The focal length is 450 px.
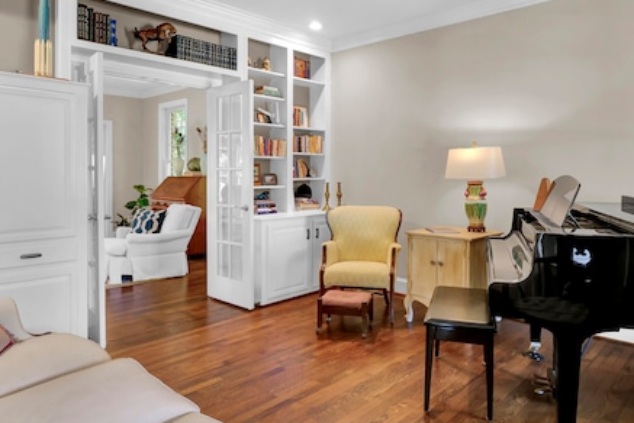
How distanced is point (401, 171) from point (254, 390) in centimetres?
265

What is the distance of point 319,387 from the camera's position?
2.64m

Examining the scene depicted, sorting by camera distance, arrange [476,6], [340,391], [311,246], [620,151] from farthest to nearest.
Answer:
[311,246]
[476,6]
[620,151]
[340,391]

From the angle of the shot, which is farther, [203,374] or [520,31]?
[520,31]

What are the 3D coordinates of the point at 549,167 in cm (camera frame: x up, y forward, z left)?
(36, 352, -187)

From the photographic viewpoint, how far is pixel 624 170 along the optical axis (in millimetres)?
3161

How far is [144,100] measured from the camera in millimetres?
8262

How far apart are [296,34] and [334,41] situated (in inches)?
20.1

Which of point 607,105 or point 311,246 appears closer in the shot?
point 607,105

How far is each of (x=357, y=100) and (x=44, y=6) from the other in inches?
115

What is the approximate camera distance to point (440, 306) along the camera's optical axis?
2465 millimetres

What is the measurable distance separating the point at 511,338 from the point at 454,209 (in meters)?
1.24

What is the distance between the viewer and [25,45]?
315cm

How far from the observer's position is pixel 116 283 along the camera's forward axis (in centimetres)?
554

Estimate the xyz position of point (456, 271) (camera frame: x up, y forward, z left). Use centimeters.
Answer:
(-47, 350, -109)

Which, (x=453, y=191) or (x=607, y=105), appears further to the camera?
(x=453, y=191)

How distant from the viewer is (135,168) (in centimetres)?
830

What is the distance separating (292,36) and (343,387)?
3.51 m

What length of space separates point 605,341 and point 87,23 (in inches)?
176

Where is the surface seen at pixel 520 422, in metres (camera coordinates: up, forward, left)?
(-1.03, 2.22, -1.00)

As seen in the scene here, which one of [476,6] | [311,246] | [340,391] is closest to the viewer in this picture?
[340,391]

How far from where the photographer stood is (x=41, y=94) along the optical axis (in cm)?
274

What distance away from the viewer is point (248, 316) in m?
4.01
